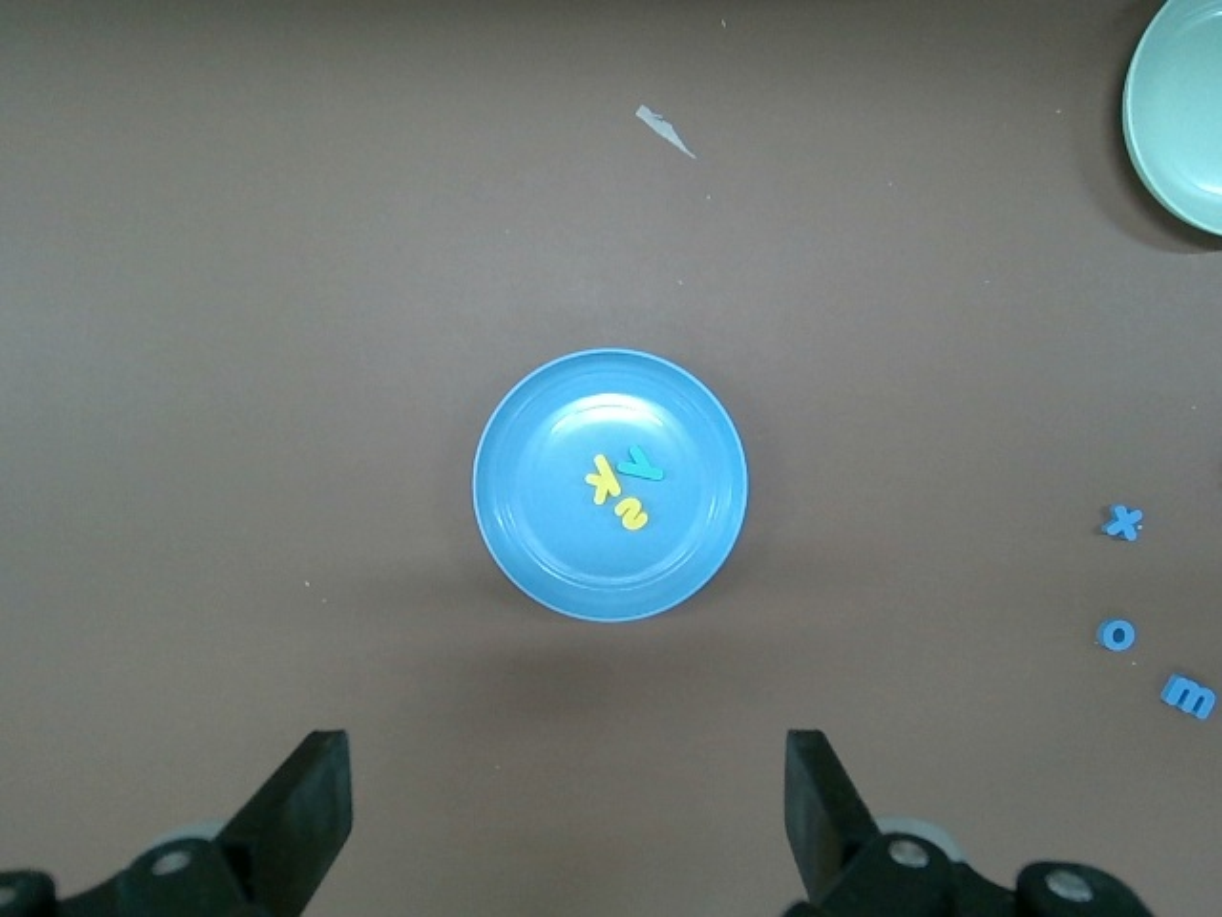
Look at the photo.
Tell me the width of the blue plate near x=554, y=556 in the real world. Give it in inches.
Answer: 7.8 inches
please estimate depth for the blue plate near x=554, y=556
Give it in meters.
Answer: 0.551 meters
